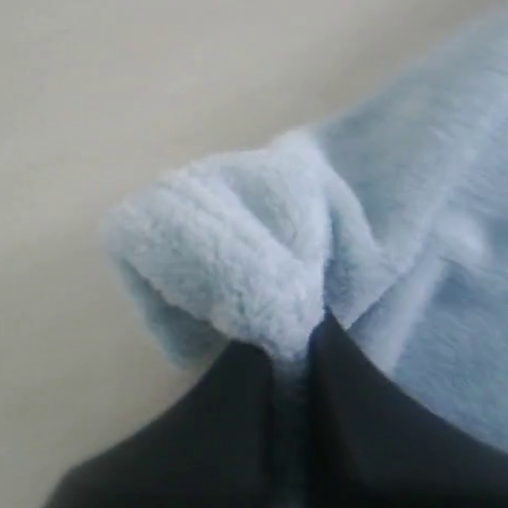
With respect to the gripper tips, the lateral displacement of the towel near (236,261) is 1.2 cm left.
